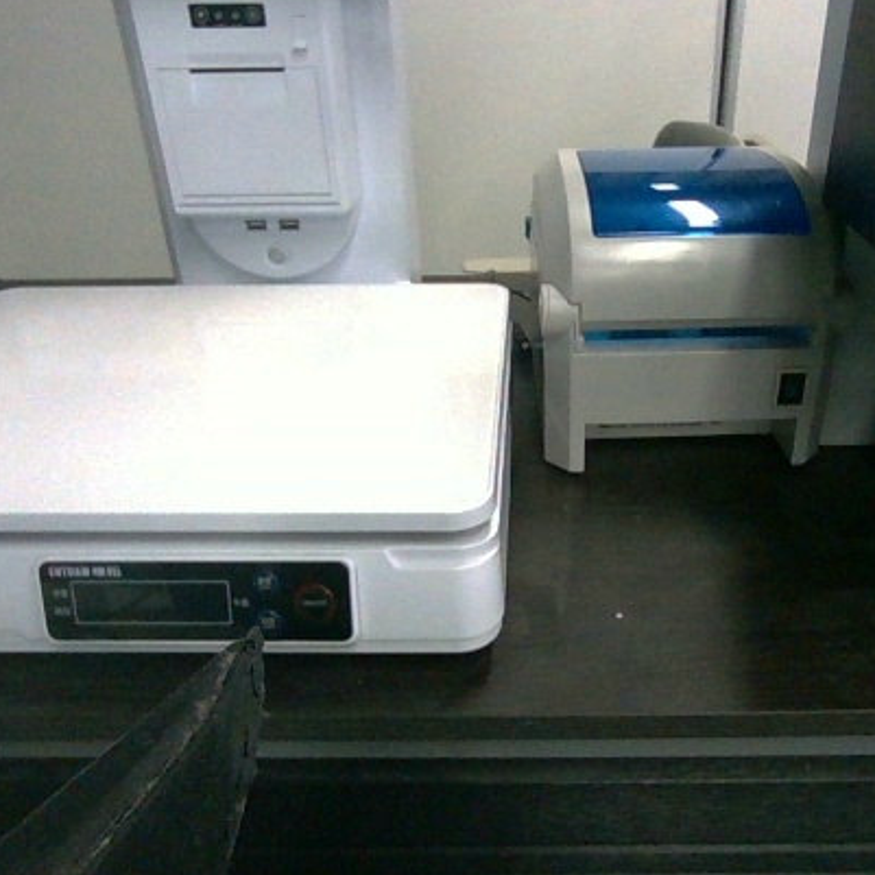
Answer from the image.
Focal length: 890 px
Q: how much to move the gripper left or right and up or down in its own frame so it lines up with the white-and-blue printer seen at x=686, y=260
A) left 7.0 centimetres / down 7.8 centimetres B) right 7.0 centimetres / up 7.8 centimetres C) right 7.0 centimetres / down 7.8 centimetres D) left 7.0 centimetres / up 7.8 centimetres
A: C)
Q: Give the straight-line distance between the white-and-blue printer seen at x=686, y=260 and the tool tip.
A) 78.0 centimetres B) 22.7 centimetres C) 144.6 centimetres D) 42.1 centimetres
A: D)
